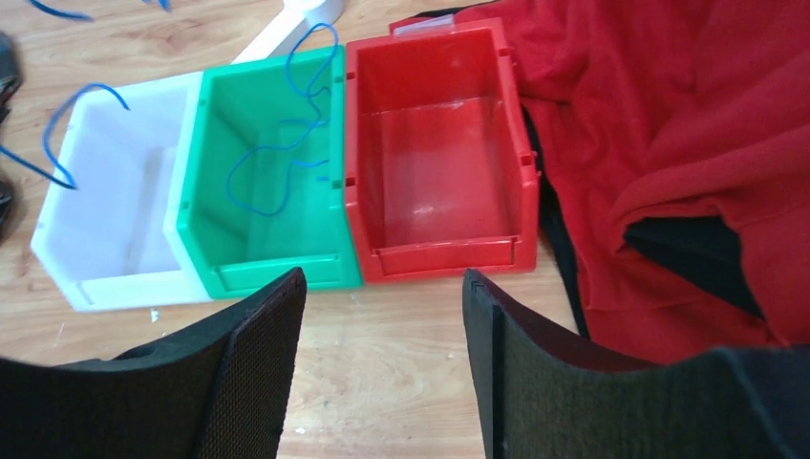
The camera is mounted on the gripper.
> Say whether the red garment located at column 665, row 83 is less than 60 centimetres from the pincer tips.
yes
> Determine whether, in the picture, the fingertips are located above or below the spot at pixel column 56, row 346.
above
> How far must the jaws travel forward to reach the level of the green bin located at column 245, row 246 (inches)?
about 5.2 inches
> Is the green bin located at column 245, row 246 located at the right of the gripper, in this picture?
no
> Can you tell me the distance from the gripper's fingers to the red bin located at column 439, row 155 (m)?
about 0.224 metres
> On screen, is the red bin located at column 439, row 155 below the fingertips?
no
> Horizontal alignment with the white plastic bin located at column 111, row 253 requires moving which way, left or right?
left
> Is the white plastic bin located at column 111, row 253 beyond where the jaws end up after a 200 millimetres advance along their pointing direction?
no
